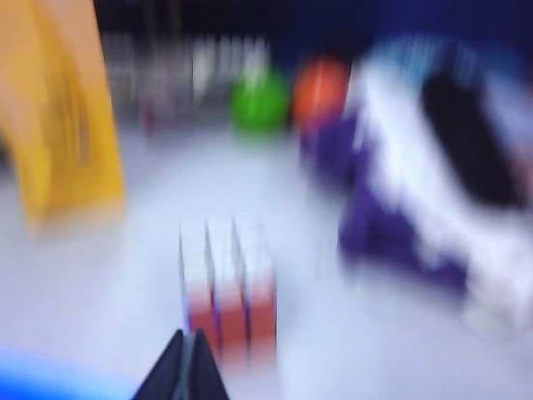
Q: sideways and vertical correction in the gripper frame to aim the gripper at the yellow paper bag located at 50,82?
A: left 0.146 meters, then down 0.051 meters
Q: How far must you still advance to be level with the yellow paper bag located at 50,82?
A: 0.285 meters
